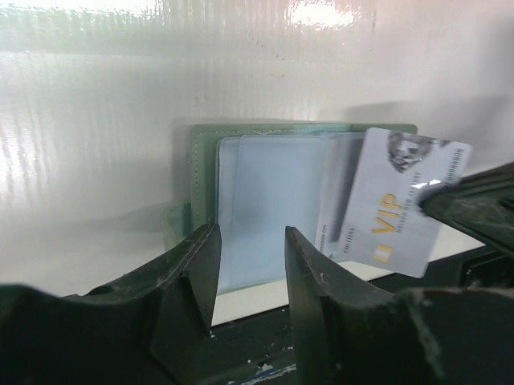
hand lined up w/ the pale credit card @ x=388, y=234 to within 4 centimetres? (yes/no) no
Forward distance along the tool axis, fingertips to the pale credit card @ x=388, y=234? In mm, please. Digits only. 22
